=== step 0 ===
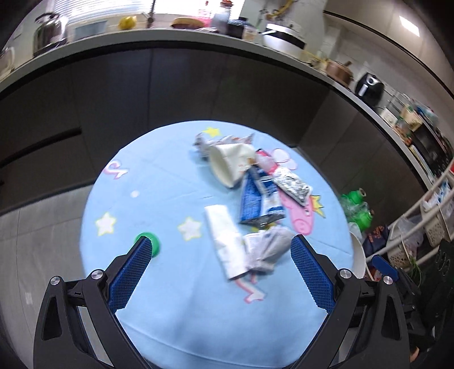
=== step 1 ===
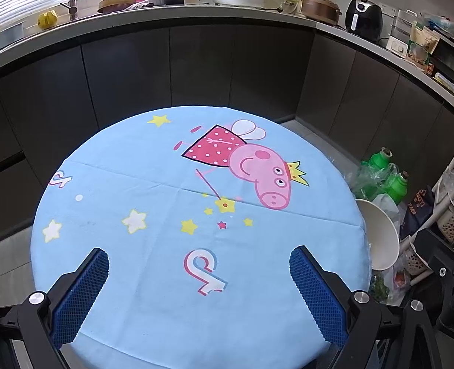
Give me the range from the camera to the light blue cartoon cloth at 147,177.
It's 36.1 centimetres away.
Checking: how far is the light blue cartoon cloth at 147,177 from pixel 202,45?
Roughly 75.6 centimetres in a straight line.
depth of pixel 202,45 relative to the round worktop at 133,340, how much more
65.4 centimetres farther.
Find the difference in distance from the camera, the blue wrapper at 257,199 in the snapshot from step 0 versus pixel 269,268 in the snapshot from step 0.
The gap is 6.9 centimetres.
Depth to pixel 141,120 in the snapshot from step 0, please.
Approximately 70.5 centimetres.
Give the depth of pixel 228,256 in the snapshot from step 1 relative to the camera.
Roughly 28.3 centimetres.
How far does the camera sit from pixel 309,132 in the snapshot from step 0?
Somewhere near 142.9 centimetres.
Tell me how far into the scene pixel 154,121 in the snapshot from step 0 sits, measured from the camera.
Roughly 75.1 centimetres from the viewpoint.
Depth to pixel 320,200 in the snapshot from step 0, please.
37.3 centimetres from the camera.
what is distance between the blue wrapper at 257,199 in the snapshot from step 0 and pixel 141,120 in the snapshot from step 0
roughly 69.4 centimetres
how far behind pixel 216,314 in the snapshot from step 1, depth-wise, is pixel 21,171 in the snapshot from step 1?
Pixel 21,171 in the snapshot from step 1 is 41.0 centimetres farther back.
